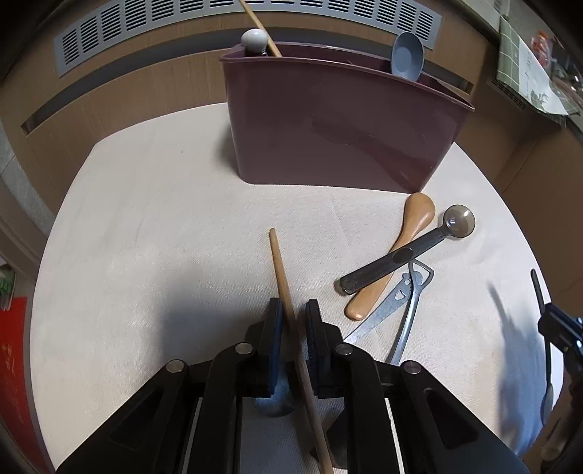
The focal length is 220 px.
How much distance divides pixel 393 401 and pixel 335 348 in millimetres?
32

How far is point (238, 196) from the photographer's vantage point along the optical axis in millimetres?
170

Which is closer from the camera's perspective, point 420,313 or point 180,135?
point 420,313

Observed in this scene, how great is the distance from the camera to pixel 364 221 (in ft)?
0.546

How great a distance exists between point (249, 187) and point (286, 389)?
0.487 ft

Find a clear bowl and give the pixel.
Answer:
(460, 221)

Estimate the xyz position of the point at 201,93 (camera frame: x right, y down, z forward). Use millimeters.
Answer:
(-128, -215, 243)

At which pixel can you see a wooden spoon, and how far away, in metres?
(411,234), 0.157 metres

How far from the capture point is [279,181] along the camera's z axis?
177 mm

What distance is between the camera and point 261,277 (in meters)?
0.136

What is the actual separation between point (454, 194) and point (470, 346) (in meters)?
0.168

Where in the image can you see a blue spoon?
[407, 58]

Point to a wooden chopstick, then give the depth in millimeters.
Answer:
(280,262), 142 millimeters

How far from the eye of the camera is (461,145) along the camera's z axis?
1.288 feet

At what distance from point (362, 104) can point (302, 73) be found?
0.043 metres

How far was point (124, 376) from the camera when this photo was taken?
3.57 inches

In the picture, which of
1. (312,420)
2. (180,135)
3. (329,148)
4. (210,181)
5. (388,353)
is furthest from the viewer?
(180,135)

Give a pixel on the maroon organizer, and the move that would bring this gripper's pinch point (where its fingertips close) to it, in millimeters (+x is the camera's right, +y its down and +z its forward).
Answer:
(327, 119), offset (23, -117, -3)

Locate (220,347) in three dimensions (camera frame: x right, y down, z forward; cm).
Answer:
(-4.0, 5.6, 11.1)

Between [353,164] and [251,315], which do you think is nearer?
[251,315]

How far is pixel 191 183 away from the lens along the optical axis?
17.6 centimetres

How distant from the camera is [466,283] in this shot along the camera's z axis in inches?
5.61
